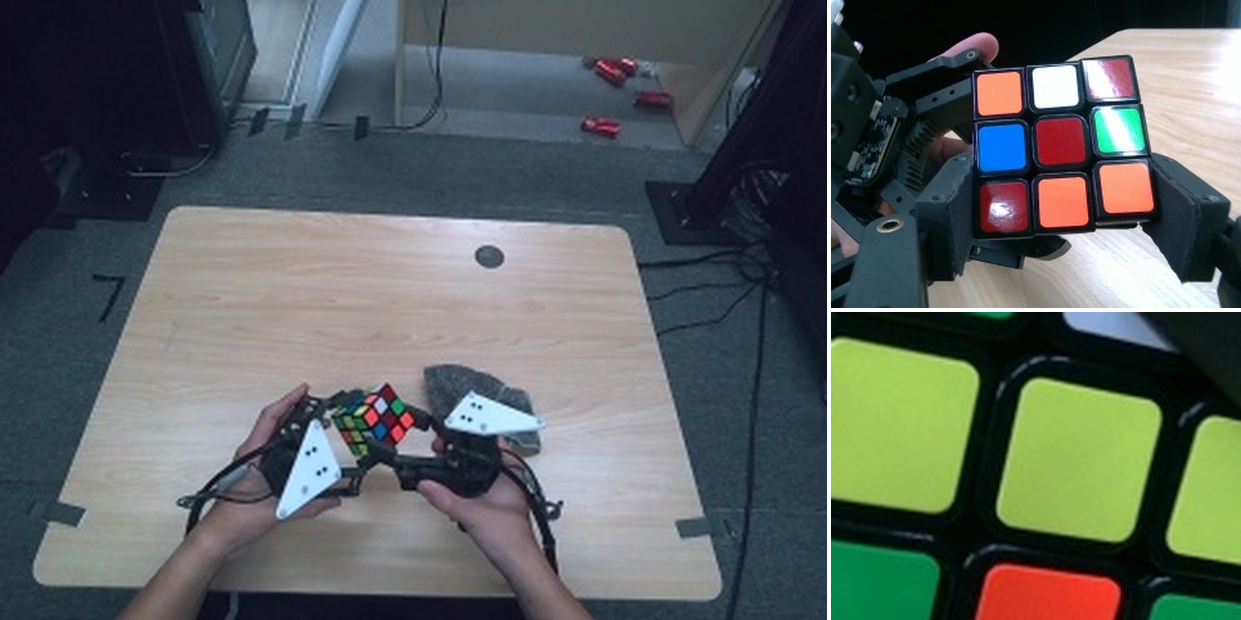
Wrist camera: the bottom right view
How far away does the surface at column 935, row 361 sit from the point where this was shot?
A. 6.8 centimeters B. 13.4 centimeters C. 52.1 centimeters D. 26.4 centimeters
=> A
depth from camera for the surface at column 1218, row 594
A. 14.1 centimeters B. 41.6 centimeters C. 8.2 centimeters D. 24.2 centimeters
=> C
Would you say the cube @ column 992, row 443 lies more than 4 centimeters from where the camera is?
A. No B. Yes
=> B
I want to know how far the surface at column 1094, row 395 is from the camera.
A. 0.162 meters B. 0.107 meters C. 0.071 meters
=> C
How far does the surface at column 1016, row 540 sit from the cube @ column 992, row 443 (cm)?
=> 1.2 centimeters
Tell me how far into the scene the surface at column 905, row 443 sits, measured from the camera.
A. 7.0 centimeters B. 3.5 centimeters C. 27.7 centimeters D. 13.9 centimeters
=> A
